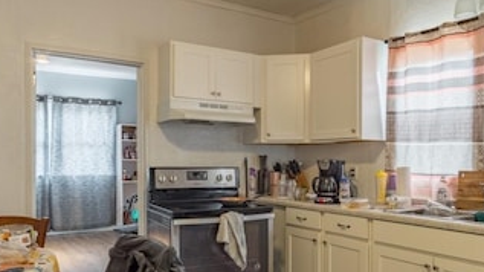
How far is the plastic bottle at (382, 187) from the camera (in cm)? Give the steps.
Edge pixels: (382, 169), (382, 204)
Physical span: about 26.0 cm
Span in the image = 204 - 169 = 35 px
Focal length: about 450 px
Depth = focal length * physical span / span in the image = 450 * 26.0 / 35 = 334.3 cm
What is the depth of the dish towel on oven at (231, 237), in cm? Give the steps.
Edge pixels: (237, 212), (241, 270)
Physical span: about 40.3 cm
Span in the image = sqrt((241 - 237)^2 + (270 - 212)^2) = 58 px
Depth = focal length * physical span / span in the image = 450 * 40.3 / 58 = 312.7 cm
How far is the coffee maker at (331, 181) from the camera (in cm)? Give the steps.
Edge pixels: (329, 159), (329, 204)
Physical span: about 35.2 cm
Span in the image = 204 - 159 = 45 px
Depth = focal length * physical span / span in the image = 450 * 35.2 / 45 = 352.0 cm
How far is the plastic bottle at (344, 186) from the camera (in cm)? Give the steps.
Edge pixels: (344, 168), (345, 200)
Physical span: about 25.4 cm
Span in the image = sqrt((345 - 344)^2 + (200 - 168)^2) = 32 px
Depth = focal length * physical span / span in the image = 450 * 25.4 / 32 = 357.2 cm
